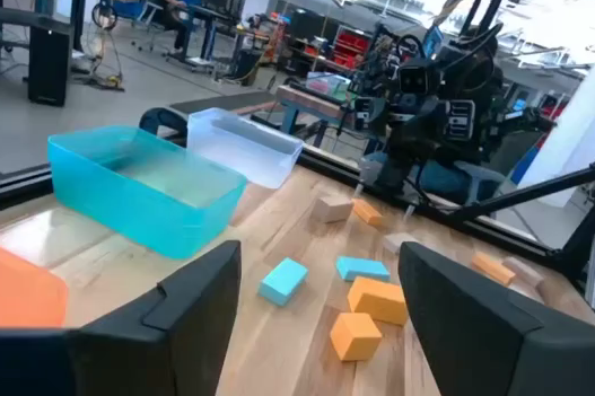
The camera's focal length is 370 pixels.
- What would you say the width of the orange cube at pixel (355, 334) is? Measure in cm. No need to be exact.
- 5 centimetres
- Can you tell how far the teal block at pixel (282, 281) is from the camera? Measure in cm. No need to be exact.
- 37 centimetres
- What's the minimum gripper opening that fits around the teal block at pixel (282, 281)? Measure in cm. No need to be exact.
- 3 centimetres
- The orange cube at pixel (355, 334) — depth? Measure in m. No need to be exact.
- 0.31 metres
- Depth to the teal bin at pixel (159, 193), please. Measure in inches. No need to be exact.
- 13 inches
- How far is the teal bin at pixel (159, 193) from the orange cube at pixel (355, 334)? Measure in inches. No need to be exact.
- 8 inches
